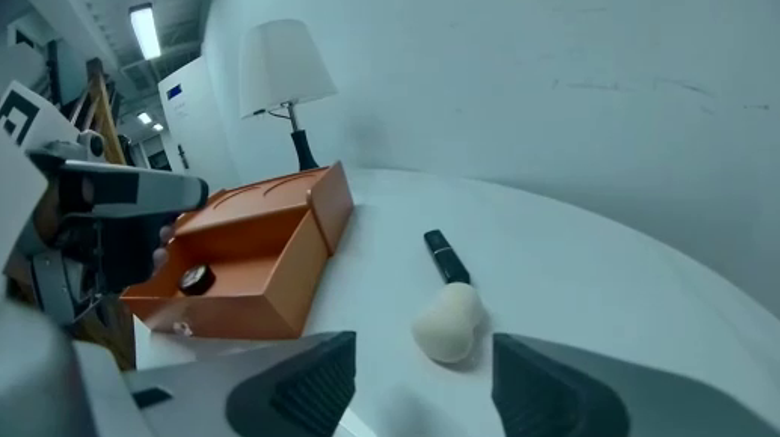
For this photo, is the box near (266, 240) or the sponge near (444, 327) closer to the camera? the sponge
How wide is the sponge near (444, 327) from the gripper's point of view? 34mm
Tell me how far it is between the box near (266, 240) and the sponge near (444, 327). 244mm
